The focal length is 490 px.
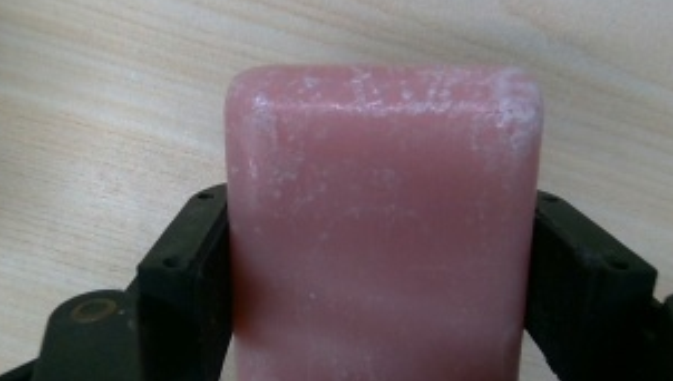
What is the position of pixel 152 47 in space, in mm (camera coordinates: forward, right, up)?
(128, -49, 38)

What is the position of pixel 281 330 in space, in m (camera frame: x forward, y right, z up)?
(0.078, -0.009, -0.023)

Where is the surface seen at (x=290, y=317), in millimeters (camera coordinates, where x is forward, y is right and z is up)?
(77, -7, -20)

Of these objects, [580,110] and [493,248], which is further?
[580,110]

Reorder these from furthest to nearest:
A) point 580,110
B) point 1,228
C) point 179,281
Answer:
point 1,228, point 580,110, point 179,281

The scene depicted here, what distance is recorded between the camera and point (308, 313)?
0.252 ft

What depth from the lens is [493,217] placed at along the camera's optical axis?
0.073 metres

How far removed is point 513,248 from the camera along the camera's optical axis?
0.075 metres

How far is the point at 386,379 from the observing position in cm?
7.8

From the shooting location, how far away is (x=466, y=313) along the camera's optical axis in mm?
76

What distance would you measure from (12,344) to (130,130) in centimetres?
8.2

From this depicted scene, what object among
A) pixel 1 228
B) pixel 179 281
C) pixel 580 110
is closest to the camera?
pixel 179 281

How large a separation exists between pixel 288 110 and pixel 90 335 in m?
0.040

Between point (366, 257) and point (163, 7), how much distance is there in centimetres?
9.2

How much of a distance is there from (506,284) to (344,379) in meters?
0.030

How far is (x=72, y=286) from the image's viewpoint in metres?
0.145

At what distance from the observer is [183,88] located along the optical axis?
5.09 inches

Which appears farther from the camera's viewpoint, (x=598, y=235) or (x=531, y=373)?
(x=531, y=373)

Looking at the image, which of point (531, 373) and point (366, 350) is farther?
point (531, 373)

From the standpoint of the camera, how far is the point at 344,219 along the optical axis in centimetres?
7.4

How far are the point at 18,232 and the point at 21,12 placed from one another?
63 millimetres

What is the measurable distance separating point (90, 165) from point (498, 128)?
0.114m

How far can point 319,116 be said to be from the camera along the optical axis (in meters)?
0.070
